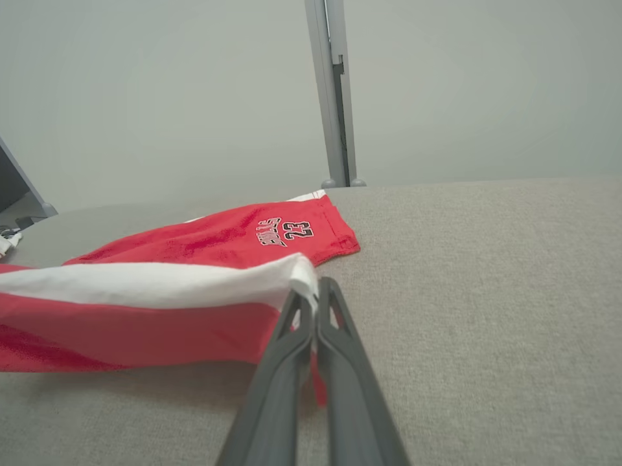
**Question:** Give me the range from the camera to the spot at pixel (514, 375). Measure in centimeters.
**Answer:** 19.3 centimeters

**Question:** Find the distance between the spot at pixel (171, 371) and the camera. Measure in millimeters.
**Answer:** 236 millimeters

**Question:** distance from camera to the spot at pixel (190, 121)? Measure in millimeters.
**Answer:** 809 millimeters

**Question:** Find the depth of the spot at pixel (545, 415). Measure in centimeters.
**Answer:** 17.0 centimeters

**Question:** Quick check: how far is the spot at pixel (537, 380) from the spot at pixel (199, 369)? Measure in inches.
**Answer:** 9.0 inches

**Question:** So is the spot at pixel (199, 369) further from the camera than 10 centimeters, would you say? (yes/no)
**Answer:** yes

